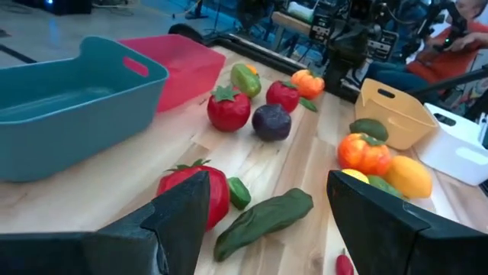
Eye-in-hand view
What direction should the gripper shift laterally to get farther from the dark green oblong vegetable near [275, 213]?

left

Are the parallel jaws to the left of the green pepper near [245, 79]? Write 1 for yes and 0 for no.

0

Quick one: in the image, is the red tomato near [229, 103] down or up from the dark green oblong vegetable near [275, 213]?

up

